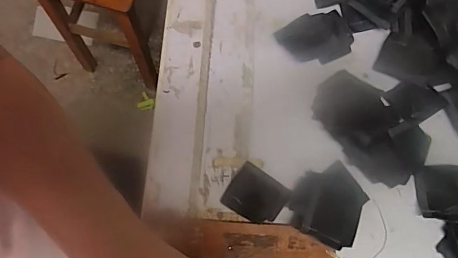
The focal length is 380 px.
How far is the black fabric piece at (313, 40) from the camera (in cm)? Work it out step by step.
Endpoints: (273, 37), (353, 37)
Actual span ≈ 8.6 cm
Span in the image = 353 − 273 = 80 px
Depth = focal length × actual span / span in the image = 380 × 8.6 / 80 = 40.9 cm
